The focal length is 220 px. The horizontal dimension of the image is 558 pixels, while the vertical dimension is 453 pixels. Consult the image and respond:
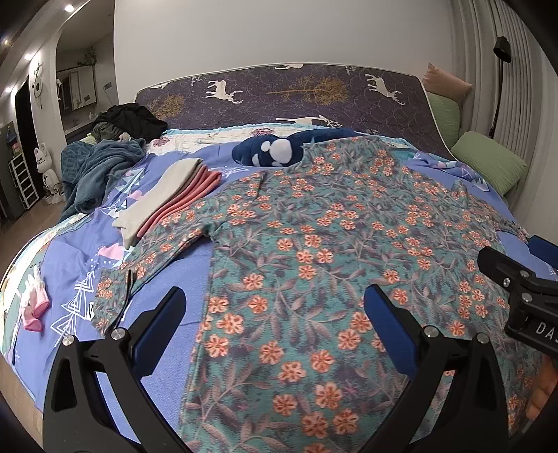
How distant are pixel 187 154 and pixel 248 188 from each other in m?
0.593

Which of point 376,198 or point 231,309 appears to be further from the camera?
point 376,198

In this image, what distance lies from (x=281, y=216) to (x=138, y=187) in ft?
2.179

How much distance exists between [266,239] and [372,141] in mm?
326

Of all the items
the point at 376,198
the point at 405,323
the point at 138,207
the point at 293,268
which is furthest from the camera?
the point at 138,207

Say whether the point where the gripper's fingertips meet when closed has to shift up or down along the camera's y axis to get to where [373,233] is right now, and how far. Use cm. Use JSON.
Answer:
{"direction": "up", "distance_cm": 2.5}

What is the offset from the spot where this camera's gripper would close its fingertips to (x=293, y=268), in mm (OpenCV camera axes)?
(16, 8, 79)

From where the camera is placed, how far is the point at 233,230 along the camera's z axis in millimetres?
262

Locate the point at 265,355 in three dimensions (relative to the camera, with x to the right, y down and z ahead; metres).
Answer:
(-0.009, 0.100, 0.144)

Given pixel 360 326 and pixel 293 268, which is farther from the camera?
pixel 293 268

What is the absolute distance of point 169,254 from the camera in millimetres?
246

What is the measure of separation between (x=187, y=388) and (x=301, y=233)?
0.673ft

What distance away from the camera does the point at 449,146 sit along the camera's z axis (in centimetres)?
101.1

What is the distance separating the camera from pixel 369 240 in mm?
243

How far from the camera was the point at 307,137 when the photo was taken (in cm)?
47.2

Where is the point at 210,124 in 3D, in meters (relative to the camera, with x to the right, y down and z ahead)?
(-0.354, -0.545, 1.018)

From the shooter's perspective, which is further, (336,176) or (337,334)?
(336,176)

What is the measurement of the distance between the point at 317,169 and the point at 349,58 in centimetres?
121.7

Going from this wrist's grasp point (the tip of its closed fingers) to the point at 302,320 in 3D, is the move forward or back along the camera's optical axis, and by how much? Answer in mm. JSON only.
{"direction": "forward", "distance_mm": 36}

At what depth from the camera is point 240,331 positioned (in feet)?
0.529

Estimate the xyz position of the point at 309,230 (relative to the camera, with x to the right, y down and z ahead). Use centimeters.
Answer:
(4.1, 0.5, 26.3)

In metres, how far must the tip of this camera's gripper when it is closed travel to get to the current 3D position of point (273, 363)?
0.070

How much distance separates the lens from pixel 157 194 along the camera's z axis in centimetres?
41.5

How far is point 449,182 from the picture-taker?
0.390 m

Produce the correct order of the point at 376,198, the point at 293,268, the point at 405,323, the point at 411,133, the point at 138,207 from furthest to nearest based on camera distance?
the point at 411,133
the point at 138,207
the point at 376,198
the point at 293,268
the point at 405,323

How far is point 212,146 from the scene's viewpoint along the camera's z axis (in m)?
0.804

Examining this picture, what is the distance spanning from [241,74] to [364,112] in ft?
2.561
